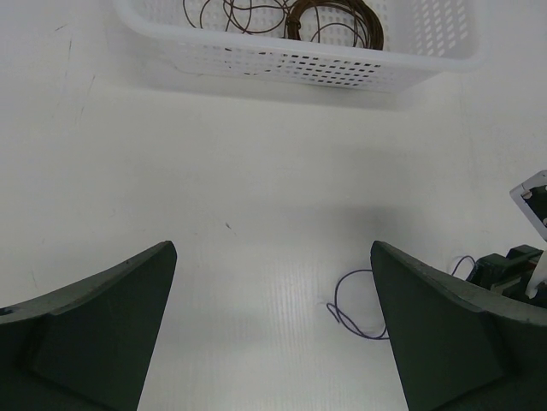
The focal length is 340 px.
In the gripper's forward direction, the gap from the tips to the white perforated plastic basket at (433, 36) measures 12.3 in.
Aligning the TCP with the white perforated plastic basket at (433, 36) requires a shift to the right.
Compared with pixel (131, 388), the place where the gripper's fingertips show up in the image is higher.
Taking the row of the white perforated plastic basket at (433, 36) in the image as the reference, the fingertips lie below it.
